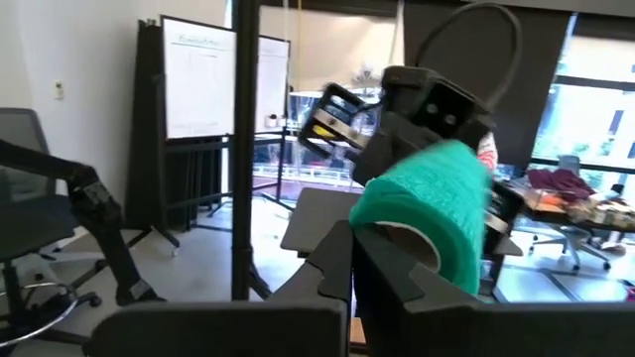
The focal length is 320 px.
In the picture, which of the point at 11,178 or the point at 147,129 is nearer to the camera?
the point at 11,178

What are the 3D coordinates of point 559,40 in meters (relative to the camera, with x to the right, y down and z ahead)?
(2.088, -1.232, 2.812)

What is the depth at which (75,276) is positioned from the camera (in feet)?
6.656

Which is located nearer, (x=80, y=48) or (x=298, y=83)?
(x=80, y=48)

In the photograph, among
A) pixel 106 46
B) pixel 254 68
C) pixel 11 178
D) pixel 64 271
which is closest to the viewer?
pixel 254 68

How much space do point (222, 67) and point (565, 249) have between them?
3.636 meters

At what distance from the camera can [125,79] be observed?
8.509ft

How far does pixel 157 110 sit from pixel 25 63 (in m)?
0.750

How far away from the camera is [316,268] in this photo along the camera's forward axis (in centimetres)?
7.1

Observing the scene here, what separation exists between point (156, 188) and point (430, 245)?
112.61 inches

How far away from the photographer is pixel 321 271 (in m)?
0.070

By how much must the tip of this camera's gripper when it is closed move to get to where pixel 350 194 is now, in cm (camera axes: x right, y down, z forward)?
(11.4, 5.4, 135.6)

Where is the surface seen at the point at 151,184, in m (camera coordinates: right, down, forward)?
(-1.411, 0.049, 2.608)

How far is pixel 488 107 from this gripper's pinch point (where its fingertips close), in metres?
0.196

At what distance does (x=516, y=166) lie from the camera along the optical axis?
3.120m

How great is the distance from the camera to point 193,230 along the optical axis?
9.220 ft

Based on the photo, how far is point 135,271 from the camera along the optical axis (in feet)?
2.507

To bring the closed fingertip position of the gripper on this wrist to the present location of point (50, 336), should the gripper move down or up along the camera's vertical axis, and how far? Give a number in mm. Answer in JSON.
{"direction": "down", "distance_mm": 759}

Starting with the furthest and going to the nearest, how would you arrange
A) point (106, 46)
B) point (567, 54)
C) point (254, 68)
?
point (567, 54), point (106, 46), point (254, 68)

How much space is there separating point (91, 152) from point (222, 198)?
3.834 feet

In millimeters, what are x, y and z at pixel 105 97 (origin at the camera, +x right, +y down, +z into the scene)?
(-1693, -632, 2464)

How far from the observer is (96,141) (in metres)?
2.450

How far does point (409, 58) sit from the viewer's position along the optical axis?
9.733 ft

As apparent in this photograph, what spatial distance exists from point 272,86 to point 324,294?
304.6cm

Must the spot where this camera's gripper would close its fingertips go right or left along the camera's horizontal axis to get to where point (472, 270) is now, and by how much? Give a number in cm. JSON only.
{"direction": "right", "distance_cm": 3.2}

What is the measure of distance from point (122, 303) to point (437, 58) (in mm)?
3060

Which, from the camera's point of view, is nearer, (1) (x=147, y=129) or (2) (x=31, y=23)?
(2) (x=31, y=23)
